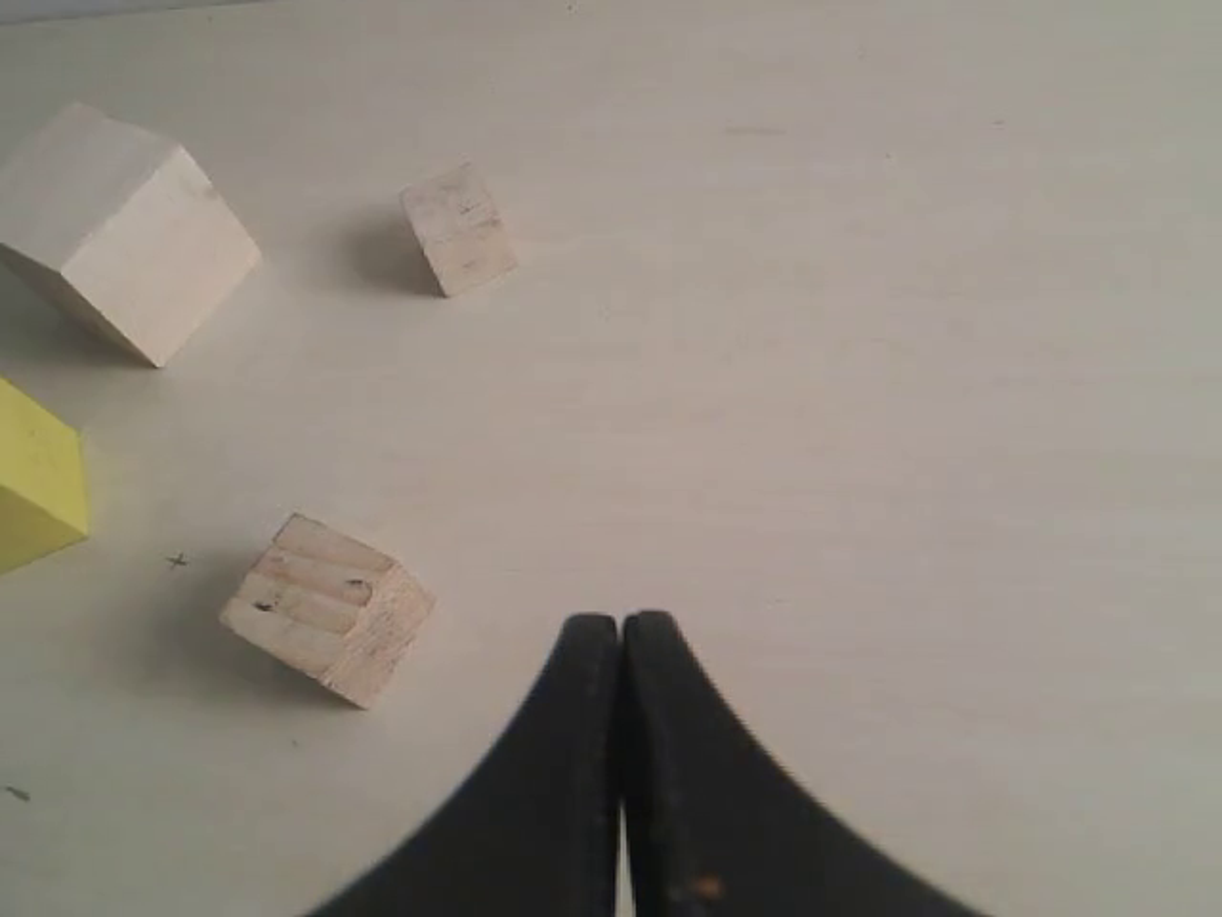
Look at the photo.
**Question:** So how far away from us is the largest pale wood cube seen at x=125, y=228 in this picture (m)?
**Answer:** 0.430 m from the camera.

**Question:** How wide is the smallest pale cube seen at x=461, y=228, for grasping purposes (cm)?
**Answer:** Best guess: 3.9 cm.

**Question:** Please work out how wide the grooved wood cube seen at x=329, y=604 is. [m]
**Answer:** 0.069 m

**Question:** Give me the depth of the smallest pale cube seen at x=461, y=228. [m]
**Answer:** Its depth is about 0.443 m.

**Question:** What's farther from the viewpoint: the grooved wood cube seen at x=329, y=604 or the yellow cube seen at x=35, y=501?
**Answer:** My answer is the yellow cube.

